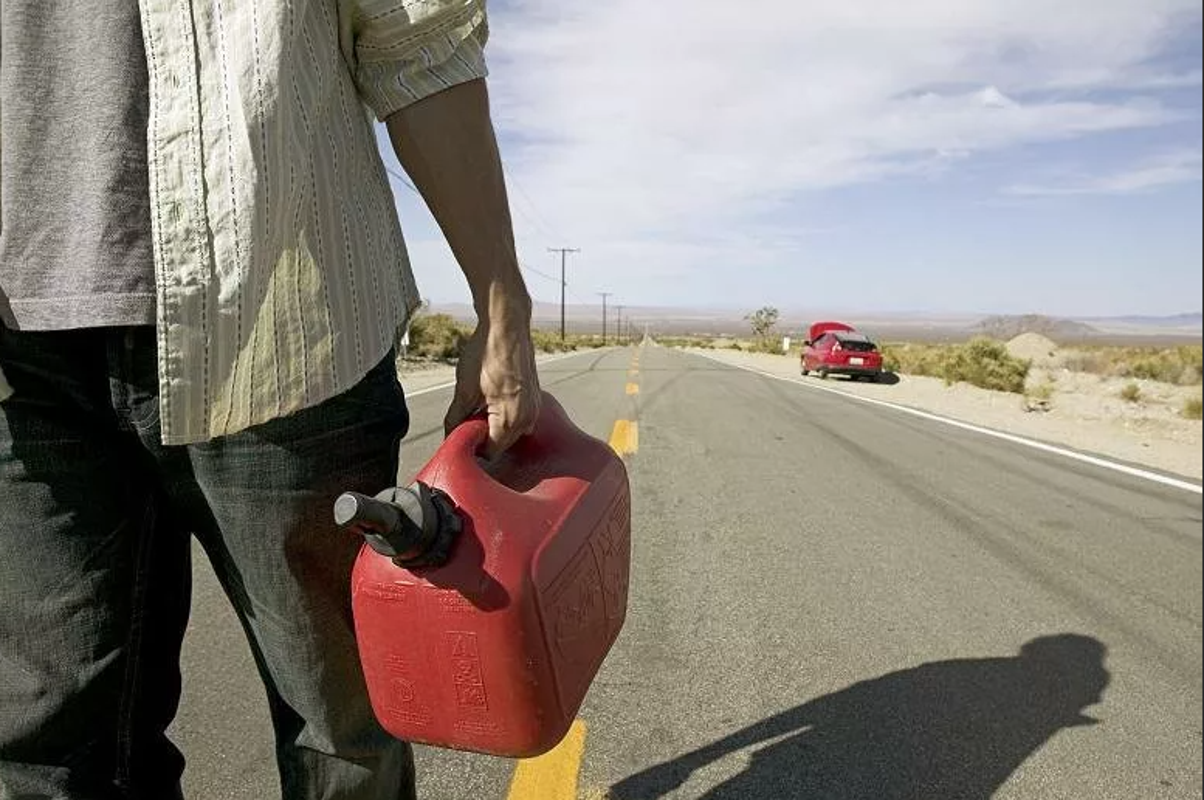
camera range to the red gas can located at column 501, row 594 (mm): 858
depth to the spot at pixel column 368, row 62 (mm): 910
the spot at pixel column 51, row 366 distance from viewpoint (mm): 883
